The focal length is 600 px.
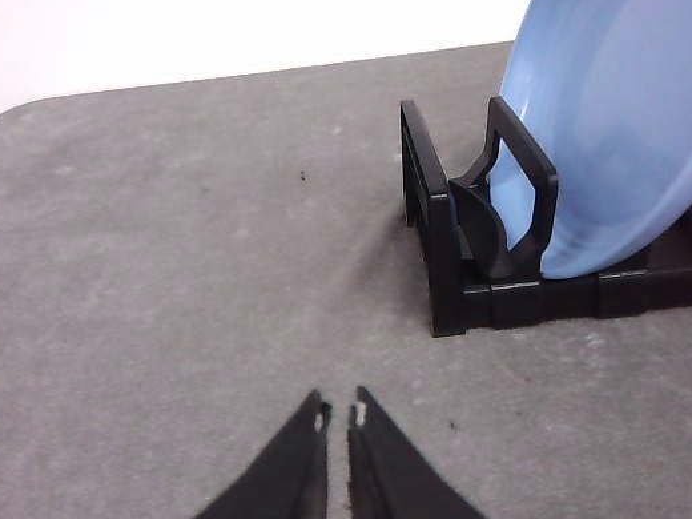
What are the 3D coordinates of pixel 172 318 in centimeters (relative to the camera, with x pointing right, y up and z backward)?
(-9.6, -3.3, -33.4)

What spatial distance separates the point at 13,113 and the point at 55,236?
1.078 ft

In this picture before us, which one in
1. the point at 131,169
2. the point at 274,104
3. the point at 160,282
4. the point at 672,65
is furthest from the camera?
the point at 274,104

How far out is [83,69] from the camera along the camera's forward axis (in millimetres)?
691

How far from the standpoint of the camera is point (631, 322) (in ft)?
0.96

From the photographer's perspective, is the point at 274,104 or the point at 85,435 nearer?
the point at 85,435

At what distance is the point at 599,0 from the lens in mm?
332

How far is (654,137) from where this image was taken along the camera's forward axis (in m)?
0.27

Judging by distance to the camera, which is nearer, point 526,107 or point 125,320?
point 125,320

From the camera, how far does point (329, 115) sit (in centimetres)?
56.2

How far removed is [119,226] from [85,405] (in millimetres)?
173

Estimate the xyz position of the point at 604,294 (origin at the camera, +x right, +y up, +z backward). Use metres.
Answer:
(0.123, -0.017, -0.290)

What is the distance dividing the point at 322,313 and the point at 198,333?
2.62 inches

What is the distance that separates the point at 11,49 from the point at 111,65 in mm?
108

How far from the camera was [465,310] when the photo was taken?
296 millimetres

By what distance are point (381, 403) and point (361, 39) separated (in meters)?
0.52

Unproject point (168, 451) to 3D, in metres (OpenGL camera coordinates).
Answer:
(-0.076, -0.082, -0.258)

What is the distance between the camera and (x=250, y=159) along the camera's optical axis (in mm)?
500

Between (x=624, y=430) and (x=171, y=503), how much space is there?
0.18 m

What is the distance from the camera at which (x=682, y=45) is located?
25.9cm

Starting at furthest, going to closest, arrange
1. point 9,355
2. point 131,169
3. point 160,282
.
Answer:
point 131,169
point 160,282
point 9,355

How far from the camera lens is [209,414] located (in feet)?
0.90

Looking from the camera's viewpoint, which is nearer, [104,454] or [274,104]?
[104,454]
